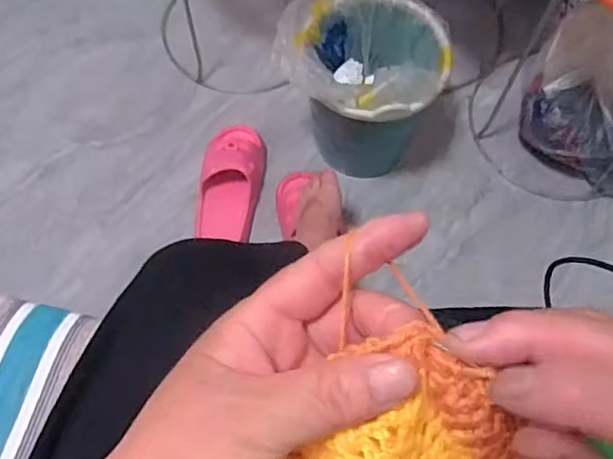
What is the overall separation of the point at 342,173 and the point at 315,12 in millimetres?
309

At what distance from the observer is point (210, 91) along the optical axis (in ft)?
4.148

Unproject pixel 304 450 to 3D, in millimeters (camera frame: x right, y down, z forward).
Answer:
(-1, 82, 218)

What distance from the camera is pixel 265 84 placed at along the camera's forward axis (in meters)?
1.250

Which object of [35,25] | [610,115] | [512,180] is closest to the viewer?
[610,115]

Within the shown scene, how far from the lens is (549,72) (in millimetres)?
1190

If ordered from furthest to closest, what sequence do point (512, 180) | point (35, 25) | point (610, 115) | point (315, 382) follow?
point (35, 25)
point (512, 180)
point (610, 115)
point (315, 382)

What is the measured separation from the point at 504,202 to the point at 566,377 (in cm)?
105.3

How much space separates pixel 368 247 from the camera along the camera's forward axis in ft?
0.724

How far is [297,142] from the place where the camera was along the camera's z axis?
3.912 ft

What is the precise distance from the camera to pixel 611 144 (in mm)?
1060

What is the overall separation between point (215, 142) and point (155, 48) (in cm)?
34.4

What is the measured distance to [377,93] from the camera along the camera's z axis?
96.2cm

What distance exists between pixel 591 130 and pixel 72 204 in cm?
96.6

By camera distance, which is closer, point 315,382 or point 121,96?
point 315,382

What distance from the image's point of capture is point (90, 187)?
1.143 metres

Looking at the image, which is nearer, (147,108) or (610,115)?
(610,115)

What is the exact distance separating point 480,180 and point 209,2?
0.735 m

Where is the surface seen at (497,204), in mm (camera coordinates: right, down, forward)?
(367, -48, 1146)

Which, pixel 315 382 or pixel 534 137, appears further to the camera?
pixel 534 137

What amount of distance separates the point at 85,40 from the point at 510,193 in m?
0.963

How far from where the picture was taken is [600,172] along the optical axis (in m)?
1.101

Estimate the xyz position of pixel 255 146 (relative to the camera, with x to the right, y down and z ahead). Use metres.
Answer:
(-0.097, -0.160, 1.157)
